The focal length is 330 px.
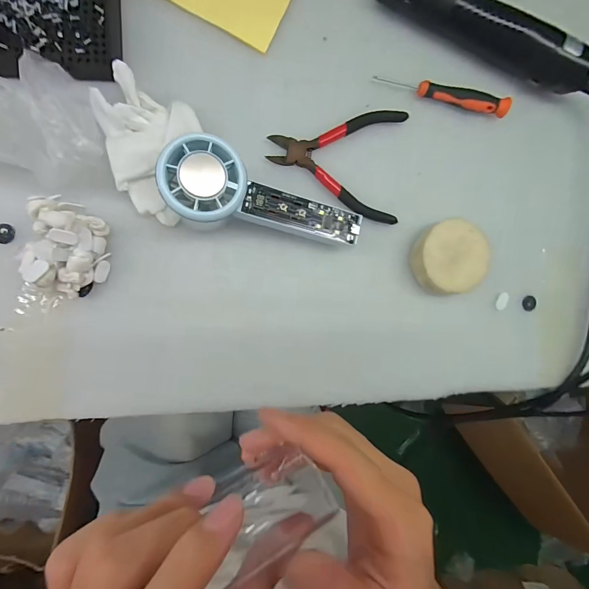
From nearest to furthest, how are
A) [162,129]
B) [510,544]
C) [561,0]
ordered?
[162,129]
[561,0]
[510,544]

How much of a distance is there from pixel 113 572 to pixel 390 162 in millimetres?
319

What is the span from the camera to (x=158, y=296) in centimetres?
27.7

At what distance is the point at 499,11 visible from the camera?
0.273 metres

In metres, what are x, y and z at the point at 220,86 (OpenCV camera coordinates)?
(-0.062, -0.173, 0.276)

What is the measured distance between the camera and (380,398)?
0.304 m

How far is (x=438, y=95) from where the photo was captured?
294 mm

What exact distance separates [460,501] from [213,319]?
57.50 inches

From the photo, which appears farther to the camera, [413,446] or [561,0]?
[413,446]

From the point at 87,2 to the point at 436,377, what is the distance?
41.7 cm

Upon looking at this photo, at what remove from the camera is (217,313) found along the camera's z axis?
288 millimetres

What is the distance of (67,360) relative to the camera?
0.256 metres

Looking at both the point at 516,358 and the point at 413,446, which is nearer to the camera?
the point at 516,358

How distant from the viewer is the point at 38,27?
24.2 cm

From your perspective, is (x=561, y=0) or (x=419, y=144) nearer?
(x=419, y=144)

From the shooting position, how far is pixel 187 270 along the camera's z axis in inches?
11.07

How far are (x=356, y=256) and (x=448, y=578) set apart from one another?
4.146 ft

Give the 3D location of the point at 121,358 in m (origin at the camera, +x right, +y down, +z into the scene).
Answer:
(-0.139, 0.052, 0.268)

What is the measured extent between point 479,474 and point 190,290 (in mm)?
1458

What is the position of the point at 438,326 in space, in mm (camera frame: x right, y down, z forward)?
(133, 29, 306)

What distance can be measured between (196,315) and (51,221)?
0.395ft

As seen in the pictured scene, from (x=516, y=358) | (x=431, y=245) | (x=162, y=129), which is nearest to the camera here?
(x=162, y=129)

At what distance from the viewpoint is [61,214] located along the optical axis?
225mm
